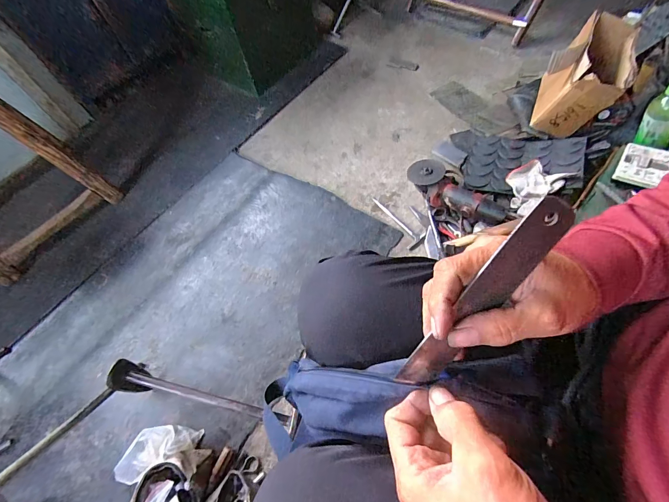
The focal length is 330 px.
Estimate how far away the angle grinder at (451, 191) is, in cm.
85.6
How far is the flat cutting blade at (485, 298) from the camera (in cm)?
22.7
